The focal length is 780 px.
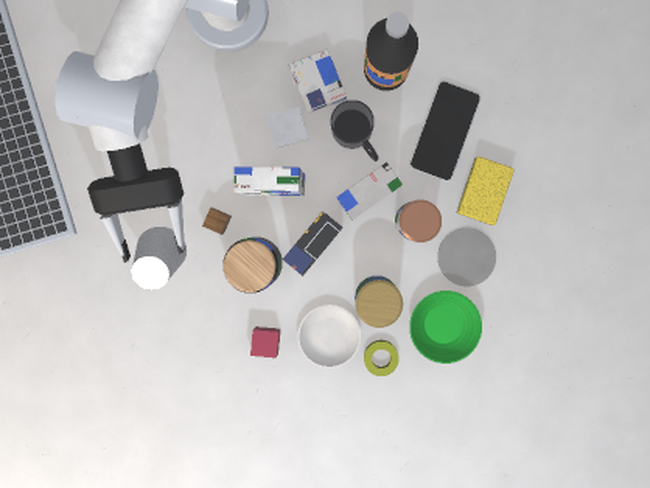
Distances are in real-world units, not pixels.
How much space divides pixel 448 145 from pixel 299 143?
0.823 ft

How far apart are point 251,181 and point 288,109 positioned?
213 millimetres

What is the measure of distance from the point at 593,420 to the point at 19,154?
1.05 m

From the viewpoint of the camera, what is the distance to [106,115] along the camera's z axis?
1.09 meters

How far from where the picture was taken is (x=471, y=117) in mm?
1298

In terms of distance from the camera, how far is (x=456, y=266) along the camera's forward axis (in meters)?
1.31

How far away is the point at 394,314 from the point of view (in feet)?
3.97

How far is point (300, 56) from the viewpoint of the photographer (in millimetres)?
1312

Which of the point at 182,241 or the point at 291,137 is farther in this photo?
the point at 291,137

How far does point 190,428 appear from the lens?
1335 millimetres

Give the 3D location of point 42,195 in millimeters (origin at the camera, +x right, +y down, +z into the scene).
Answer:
(-462, -81, 1313)

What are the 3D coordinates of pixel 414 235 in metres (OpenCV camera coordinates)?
(0.137, -0.013, 1.193)

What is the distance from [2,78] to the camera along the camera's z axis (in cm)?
131.0

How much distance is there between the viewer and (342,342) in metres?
1.32

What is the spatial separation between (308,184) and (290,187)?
0.572 ft
